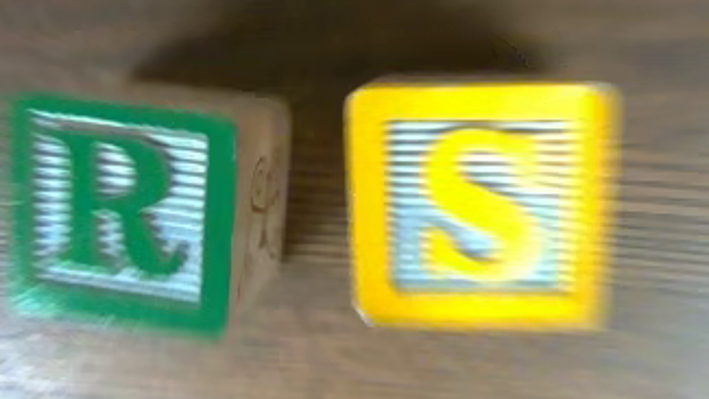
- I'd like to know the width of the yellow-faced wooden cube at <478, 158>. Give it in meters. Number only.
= 0.031
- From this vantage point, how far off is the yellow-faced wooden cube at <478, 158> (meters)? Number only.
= 0.084
